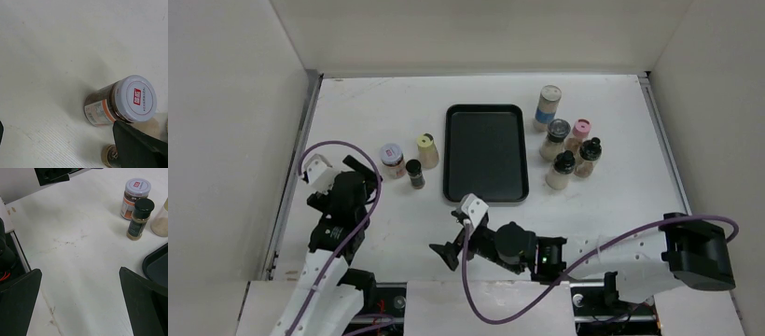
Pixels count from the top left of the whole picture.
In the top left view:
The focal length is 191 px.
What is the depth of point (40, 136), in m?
0.28
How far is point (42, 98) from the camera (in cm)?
29.2
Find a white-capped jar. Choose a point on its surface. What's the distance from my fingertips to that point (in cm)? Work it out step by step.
Where the fingertips would meet: pixel (57, 125), depth: about 14.9 cm
White-capped jar: pixel (125, 101), depth: about 23.2 cm
Ahead = object depth - fingertip depth = 23.2 - 14.9 = 8.3 cm
Right of the fingertips: about 8.1 cm
Down from the fingertips: about -2.0 cm
Distance = sqrt(ahead^2 + right^2 + down^2) = sqrt(8.3^2 + 8.1^2 + (-2.0)^2) = 11.8 cm
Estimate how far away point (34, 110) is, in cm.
28.4
